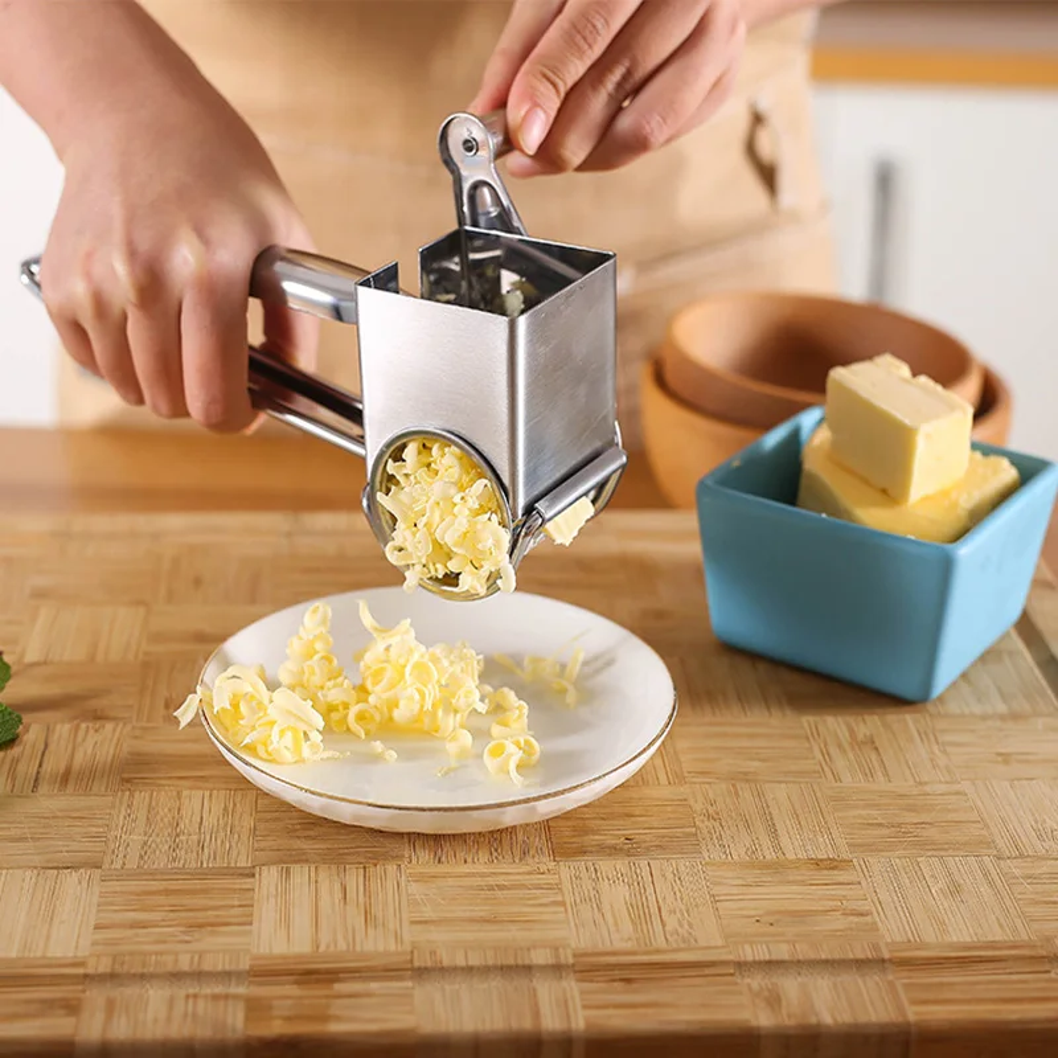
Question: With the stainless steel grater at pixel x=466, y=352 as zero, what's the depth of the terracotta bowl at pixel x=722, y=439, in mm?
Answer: 218

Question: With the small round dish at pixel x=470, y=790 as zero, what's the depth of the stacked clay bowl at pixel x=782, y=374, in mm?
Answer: 250

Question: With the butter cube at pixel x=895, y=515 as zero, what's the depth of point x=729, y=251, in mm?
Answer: 247

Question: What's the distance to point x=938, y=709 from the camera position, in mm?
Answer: 811

